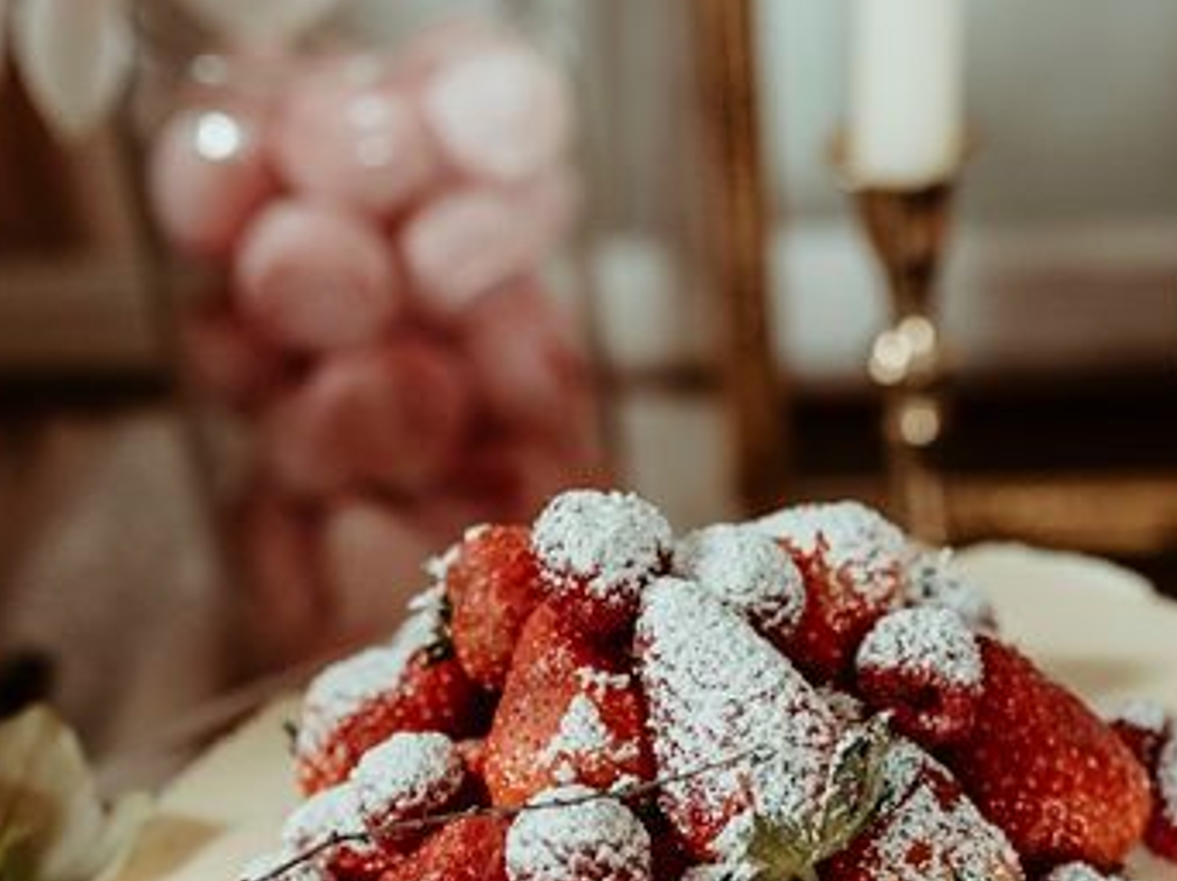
[request] Tell me the actual length of the strawberry at (731, 724).
A: 7.6 centimetres
B: 4.6 centimetres
[reply] B
[request] How wide do my fingers need to spread to hold the strawberry at (731, 724)?
A: 1.3 centimetres
B: 6.3 centimetres
C: 13.6 centimetres
D: 2.9 centimetres
[reply] D
[request] What's the range from the camera to the gold candle holder at (910, 342)?
A: 337.9 centimetres
B: 103.4 centimetres
C: 186.9 centimetres
[reply] B
